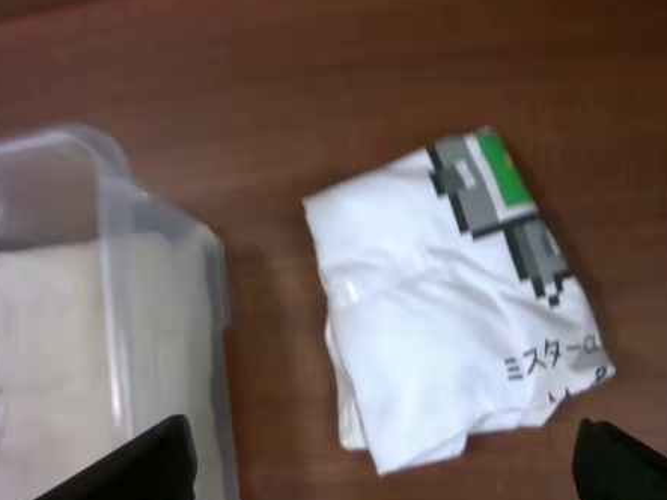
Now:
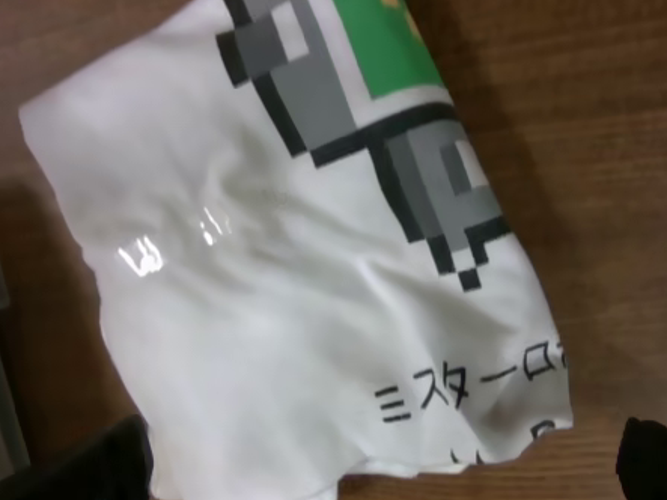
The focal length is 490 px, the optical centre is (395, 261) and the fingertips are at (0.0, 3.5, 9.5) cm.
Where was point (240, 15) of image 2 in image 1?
[437, 164]
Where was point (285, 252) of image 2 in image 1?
[455, 282]
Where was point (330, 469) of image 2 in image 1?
[468, 417]
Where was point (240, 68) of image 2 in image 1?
[442, 189]
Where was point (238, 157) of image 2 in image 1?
[433, 232]
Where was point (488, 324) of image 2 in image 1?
[565, 323]
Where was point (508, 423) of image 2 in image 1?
[582, 370]
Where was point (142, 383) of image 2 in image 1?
[356, 360]
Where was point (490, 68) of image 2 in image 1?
[554, 200]
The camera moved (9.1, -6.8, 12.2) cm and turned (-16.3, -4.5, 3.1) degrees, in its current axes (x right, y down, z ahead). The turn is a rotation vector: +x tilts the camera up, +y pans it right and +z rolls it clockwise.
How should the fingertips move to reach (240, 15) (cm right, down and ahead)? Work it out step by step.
In image 1: (437, 164)
Lens distortion: small
With the camera's turn undone = (437, 164) rotated by (16.3, 4.5, -3.1) degrees = (473, 0)
Disparity in x = 473 - 240 = 233 px
Pixels from centre = 473 - 395 = 78 px
Depth = (focal length * move right - pixels from centre * move ahead) / disparity = (490 * 9.1 - 78 * 12.2) / 233 = (4459 - 951.6) / 233 = 3507.4 / 233 = 15.1 cm
Right of the camera = (x - centre x) * depth / focal length = (240 - 395) * 15.1 / 490 = -4.8 cm
Down from the camera = (y - centre y) * depth / focal length = (15 - 261) * 15.1 / 490 = -7.6 cm
Offset = (right, down, depth) - fingertips = (-4.8, -7.6, 15.1) - (0.0, 3.5, 9.5) = (-4.8, -11.1, 5.6) cm
Between the fingers? no
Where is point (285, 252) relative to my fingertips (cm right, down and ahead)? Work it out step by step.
In image 1: (455, 282)
Lens distortion: small
With the camera's turn undone = (455, 282) rotated by (16.3, 4.5, -3.1) degrees = (494, 135)
Disparity in x = 494 - 285 = 209 px
Pixels from centre = 494 - 395 = 99 px
Depth = (focal length * move right - pixels from centre * move ahead) / disparity = (490 * 9.1 - 99 * 12.2) / 209 = (4459 - 1207.8) / 209 = 3251.2 / 209 = 15.6 cm
Right of the camera = (x - centre x) * depth / focal length = (285 - 395) * 15.6 / 490 = -3.5 cm
Down from the camera = (y - centre y) * depth / focal length = (252 - 261) * 15.6 / 490 = -0.3 cm
Offset = (right, down, depth) - fingertips = (-3.5, -0.3, 15.6) - (0.0, 3.5, 9.5) = (-3.5, -3.8, 6.1) cm
Between the fingers? no
